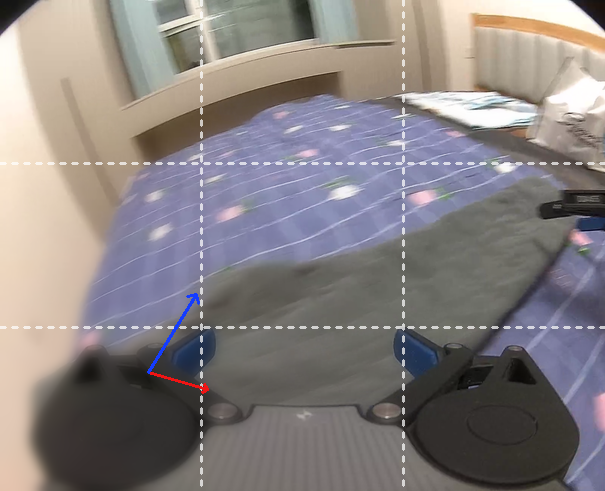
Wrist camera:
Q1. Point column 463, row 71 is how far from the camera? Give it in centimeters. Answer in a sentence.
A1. Point column 463, row 71 has a depth from the camera of 152.2 cm.

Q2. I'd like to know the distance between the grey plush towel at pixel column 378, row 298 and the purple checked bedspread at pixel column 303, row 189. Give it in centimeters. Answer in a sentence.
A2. The segment joining the grey plush towel at pixel column 378, row 298 and the purple checked bedspread at pixel column 303, row 189 has a length of 31.5 cm.

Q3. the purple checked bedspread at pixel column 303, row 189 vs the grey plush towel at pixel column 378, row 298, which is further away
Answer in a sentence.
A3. Comparing the purple checked bedspread at pixel column 303, row 189 with the grey plush towel at pixel column 378, row 298, the object at greater depth is the purple checked bedspread.

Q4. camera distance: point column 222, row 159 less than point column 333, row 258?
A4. no

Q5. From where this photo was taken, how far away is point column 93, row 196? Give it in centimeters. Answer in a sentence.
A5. The image puts point column 93, row 196 at a depth of 134.4 cm.

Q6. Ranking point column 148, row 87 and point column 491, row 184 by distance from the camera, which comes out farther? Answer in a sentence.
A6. When point column 148, row 87 and point column 491, row 184 are compared by camera distance, the farther is point column 148, row 87.

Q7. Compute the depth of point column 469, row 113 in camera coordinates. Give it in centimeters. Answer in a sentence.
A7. The camera's distance to point column 469, row 113 comes out to 81.4 cm.

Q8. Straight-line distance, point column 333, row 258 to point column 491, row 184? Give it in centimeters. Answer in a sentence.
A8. The direct distance between point column 333, row 258 and point column 491, row 184 works out to 34.2 cm.

